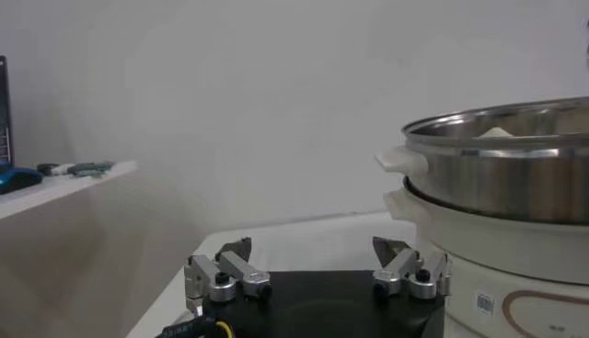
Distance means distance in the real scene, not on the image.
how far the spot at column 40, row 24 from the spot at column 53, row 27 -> 0.031 m
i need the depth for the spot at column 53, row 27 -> 0.660 m
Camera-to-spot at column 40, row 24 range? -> 0.660 m
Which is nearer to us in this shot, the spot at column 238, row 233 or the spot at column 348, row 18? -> the spot at column 348, row 18
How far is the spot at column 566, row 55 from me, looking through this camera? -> 0.596 m
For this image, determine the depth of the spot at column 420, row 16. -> 0.599 m
